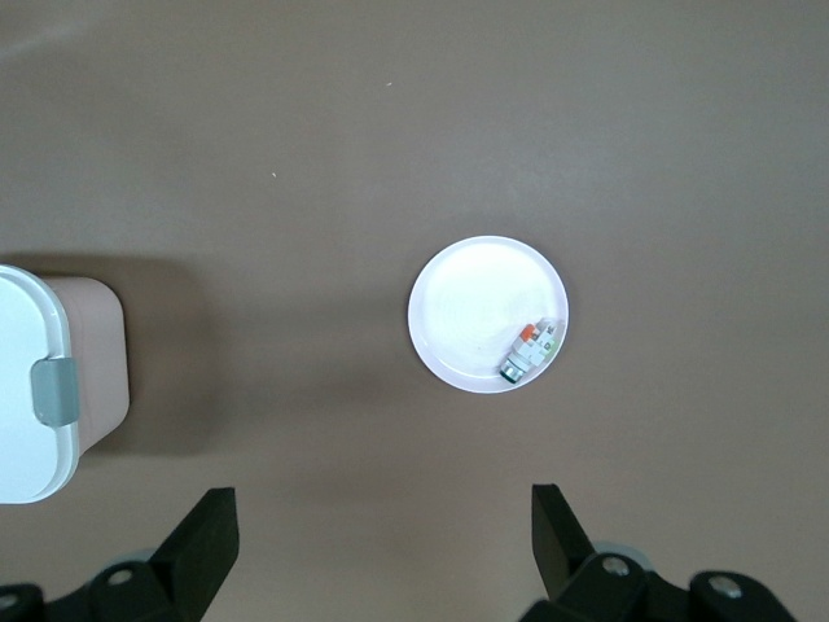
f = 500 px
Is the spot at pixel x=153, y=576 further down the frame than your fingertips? yes
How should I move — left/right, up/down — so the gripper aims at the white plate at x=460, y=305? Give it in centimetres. right by 6.6; up by 1.9
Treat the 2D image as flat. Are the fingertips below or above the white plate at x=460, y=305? below
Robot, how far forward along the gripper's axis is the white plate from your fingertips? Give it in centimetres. 43.6
